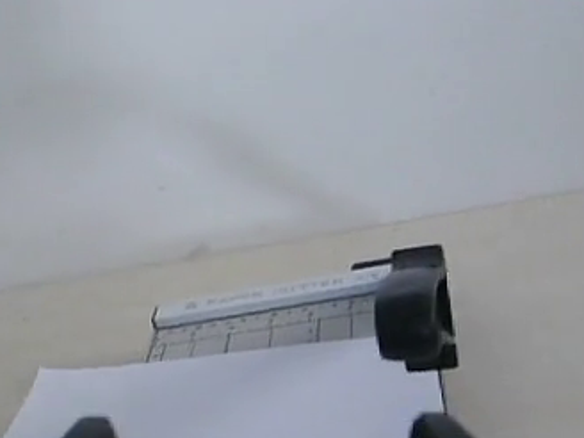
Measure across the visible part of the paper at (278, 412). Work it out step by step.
True size: about 25.9 cm
Edges: (6, 433), (440, 401)
Size in pixels = sqrt((440 - 6)^2 + (433 - 401)^2) = 435 px
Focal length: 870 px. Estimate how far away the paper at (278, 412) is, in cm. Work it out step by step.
Depth = focal length * true size / size in pixels = 870 * 25.9 / 435 = 51.8 cm
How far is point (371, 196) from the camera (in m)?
0.681
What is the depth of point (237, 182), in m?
0.687
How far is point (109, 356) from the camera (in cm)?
63.7
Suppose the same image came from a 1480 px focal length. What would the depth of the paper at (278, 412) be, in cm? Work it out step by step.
Depth = focal length * true size / size in pixels = 1480 * 25.9 / 435 = 88.1 cm
